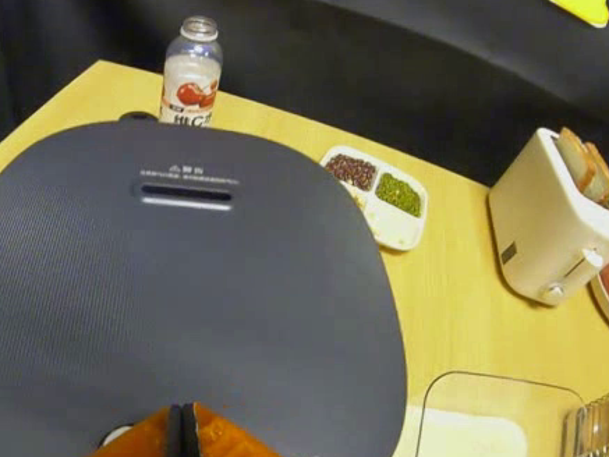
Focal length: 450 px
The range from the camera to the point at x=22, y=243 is 15.9 cm.
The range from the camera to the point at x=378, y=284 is 20.7 cm.
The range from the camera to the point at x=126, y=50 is 62.2 cm.
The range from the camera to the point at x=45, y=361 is 13.1 cm.
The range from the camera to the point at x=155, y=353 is 15.0 cm.
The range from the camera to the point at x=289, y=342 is 17.2 cm.
